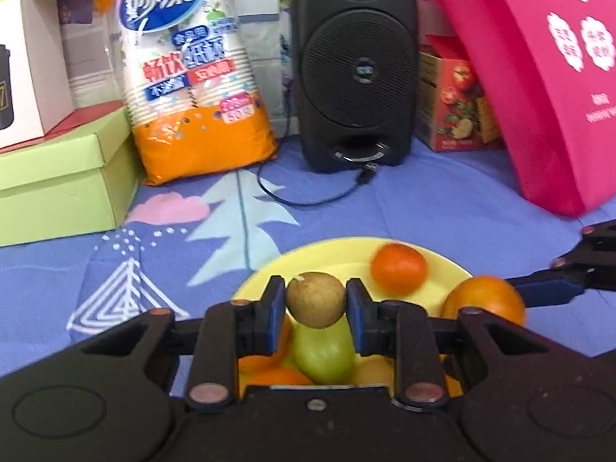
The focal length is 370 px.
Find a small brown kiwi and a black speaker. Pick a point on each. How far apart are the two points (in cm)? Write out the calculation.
Small brown kiwi: at (315, 298), depth ~ 14.1 cm
Black speaker: at (354, 59), depth ~ 32.0 cm
Gap across the image ~ 17.0 cm
Depth gap = 32.0 - 14.1 = 17.9 cm
Straight-line distance = sqrt(gap across the image**2 + depth gap**2) = sqrt(17.0**2 + 17.9**2) = 24.7 cm
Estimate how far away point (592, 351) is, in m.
0.187
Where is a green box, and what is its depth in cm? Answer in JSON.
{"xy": [25, 192], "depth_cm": 25.9}
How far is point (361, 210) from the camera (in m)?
0.328
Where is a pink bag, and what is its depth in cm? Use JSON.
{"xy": [543, 59], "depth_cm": 28.2}
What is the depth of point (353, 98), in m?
0.339
